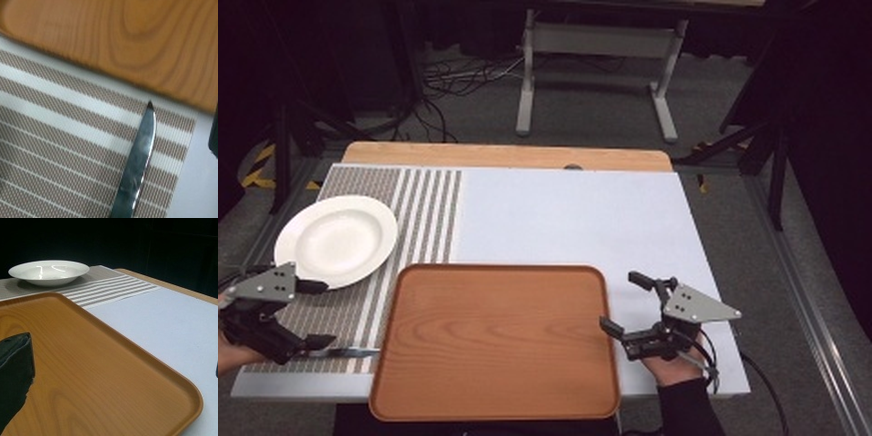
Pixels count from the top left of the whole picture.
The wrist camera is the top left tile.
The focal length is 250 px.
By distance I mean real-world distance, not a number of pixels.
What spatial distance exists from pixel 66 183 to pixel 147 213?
0.188 feet

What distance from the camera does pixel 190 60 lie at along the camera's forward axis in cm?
20.5

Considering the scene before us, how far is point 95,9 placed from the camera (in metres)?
0.22

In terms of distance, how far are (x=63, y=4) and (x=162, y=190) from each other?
0.17m

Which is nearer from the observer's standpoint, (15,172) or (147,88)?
(15,172)

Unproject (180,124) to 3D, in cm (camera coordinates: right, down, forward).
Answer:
(5.2, 1.2, 18.7)

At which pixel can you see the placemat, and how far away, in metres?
(72, 165), 0.169 metres

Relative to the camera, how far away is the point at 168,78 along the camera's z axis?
19.7cm

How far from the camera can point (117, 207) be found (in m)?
0.16

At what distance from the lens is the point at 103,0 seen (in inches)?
8.75

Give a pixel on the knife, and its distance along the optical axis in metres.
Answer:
(131, 182), 0.165 metres

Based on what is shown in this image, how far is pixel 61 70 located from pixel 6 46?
0.176 ft

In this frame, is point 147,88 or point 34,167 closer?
point 34,167

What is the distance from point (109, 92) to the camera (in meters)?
0.19

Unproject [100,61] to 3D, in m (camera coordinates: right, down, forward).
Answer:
(-0.008, -0.038, 0.198)

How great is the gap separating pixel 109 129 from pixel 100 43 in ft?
0.24

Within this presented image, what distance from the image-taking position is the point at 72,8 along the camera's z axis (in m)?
0.22

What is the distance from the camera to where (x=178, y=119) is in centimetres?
18.8

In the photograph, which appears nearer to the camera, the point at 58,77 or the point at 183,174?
the point at 183,174
